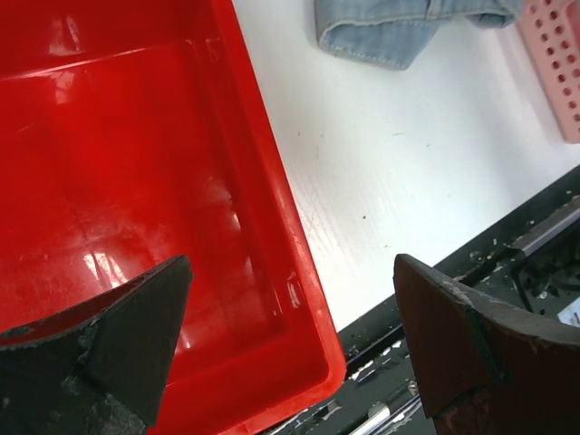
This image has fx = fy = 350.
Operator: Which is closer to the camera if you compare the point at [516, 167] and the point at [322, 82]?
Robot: point at [322, 82]
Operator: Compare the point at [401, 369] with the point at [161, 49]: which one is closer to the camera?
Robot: point at [161, 49]
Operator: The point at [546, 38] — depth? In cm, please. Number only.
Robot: 34.4
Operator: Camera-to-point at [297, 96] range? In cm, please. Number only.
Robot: 30.0
